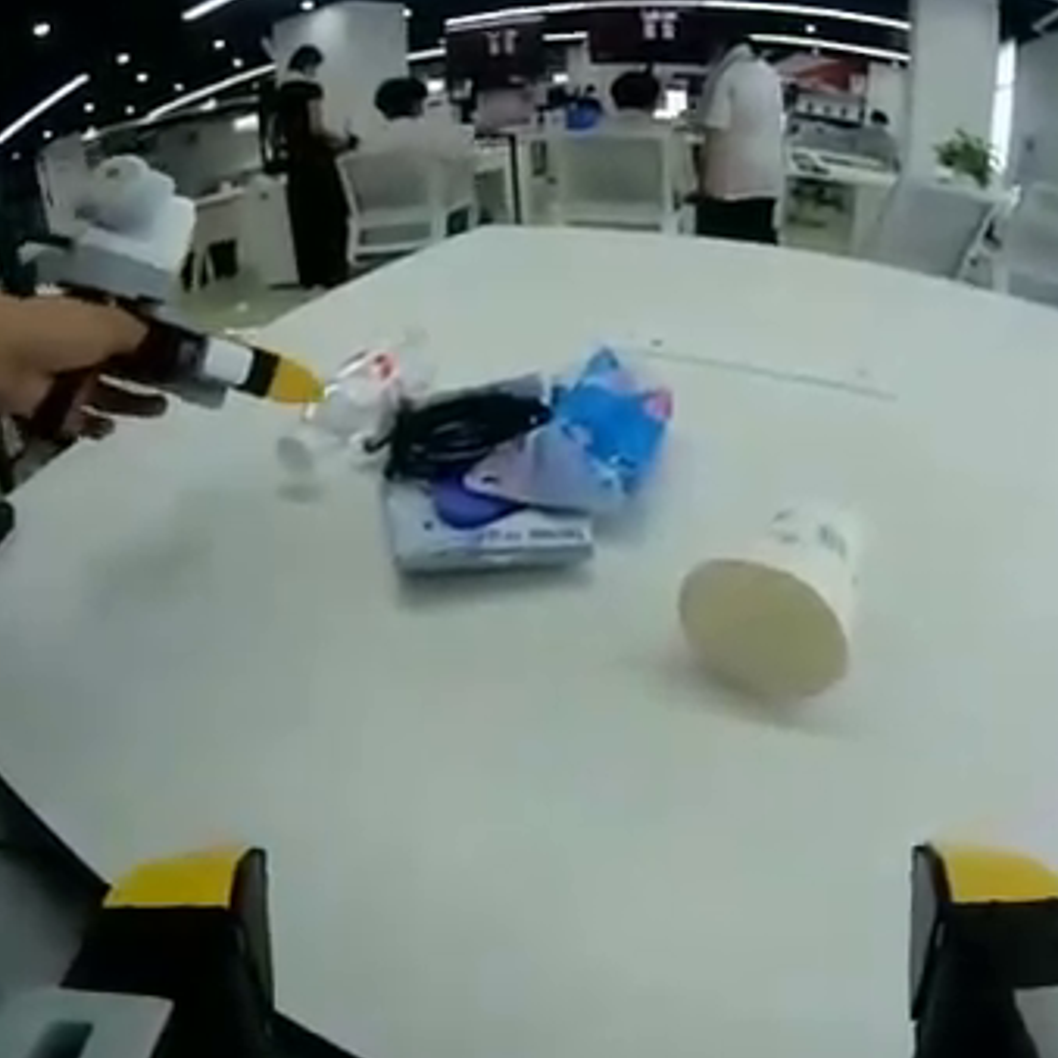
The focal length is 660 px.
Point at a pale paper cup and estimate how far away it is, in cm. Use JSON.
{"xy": [766, 613], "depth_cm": 26.0}
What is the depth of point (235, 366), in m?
0.310
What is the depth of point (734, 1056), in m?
0.162
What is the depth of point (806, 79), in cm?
437.9
